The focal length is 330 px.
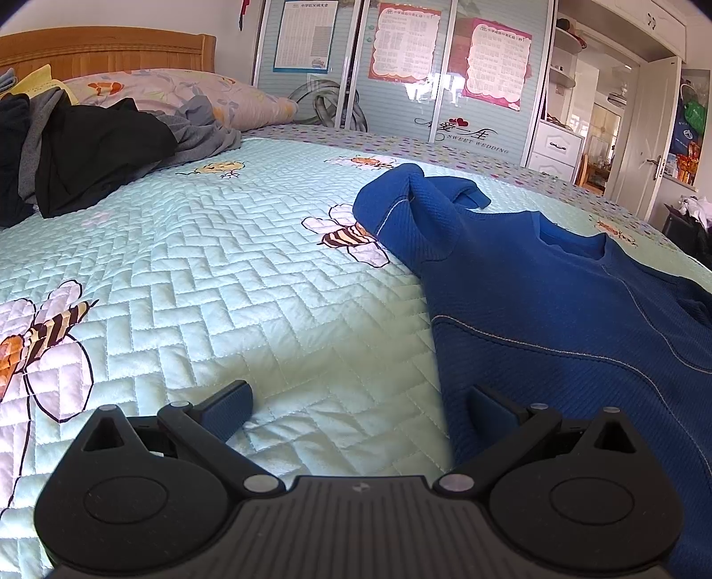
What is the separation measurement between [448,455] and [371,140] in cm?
112.6

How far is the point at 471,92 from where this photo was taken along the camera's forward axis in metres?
1.840

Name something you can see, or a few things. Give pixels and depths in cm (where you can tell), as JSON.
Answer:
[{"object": "pale green quilted bed", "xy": [223, 267], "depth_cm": 21.7}, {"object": "blue knit sweater", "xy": [556, 303], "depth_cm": 23.4}, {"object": "floral pillow", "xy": [192, 94]}, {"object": "sliding-door wardrobe", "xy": [394, 111], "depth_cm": 203.2}]

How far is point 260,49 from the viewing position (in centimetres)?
183.0

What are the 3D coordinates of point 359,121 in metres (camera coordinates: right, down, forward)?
(-0.009, -1.313, 2.111)

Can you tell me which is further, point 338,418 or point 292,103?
point 292,103

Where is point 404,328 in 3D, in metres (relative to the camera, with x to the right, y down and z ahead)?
(0.025, 0.013, 0.192)

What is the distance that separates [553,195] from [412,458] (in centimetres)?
96.2

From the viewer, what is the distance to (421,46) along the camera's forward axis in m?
1.723

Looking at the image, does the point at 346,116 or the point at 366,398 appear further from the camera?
the point at 346,116

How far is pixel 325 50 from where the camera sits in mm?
1810

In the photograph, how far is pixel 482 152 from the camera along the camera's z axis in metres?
2.068

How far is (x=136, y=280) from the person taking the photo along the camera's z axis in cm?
18.7

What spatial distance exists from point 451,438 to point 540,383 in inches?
2.73

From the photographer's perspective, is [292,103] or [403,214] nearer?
[403,214]

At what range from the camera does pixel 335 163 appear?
1.944 ft

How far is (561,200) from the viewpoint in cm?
78.9

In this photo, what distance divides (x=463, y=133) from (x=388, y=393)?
7.732 feet
